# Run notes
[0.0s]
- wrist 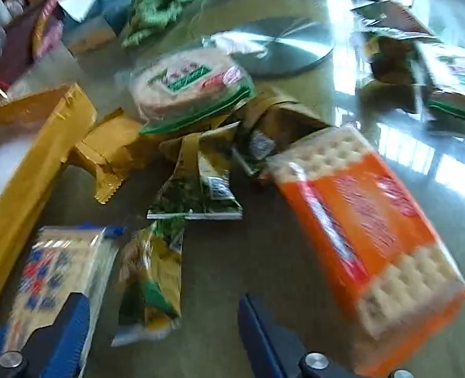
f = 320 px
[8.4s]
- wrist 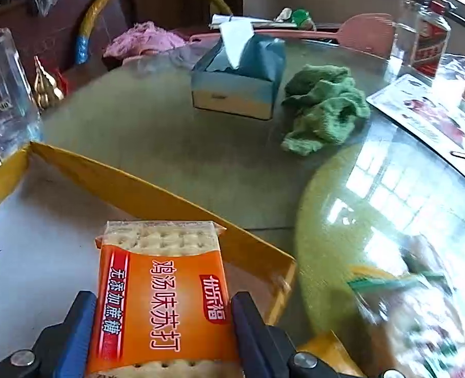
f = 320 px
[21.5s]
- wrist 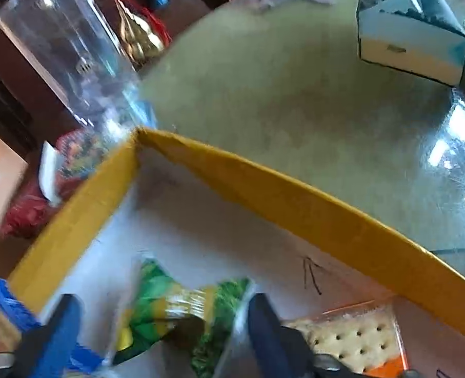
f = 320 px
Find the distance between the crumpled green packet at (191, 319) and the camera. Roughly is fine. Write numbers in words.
four inches
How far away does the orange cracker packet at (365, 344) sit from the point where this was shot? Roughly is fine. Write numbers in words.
four inches
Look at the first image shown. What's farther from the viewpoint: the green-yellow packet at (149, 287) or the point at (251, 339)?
the green-yellow packet at (149, 287)
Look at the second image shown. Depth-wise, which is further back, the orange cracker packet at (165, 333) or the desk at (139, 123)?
the desk
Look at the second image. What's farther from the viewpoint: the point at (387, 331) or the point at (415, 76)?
the point at (415, 76)
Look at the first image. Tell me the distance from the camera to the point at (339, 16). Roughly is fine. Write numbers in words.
twelve inches
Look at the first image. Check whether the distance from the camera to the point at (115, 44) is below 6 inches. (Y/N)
N
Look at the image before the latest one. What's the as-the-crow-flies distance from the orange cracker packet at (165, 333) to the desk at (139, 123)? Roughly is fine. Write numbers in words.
ten inches
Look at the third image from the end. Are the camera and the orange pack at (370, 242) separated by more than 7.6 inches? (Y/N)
N
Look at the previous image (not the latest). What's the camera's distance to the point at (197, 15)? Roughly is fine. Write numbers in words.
fifty-four inches
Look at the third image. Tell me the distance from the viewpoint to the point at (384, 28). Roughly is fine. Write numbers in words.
seven inches
